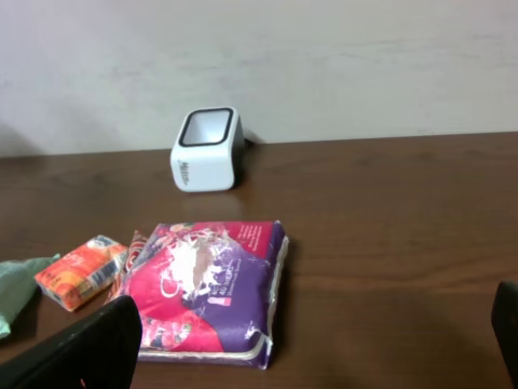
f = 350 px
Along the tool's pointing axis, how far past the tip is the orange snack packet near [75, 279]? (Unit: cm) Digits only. 18.7
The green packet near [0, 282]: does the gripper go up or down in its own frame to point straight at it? down
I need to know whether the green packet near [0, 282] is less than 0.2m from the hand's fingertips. No.
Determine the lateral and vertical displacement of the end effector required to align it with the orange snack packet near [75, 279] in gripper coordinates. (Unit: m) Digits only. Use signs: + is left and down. [+0.218, +0.136]
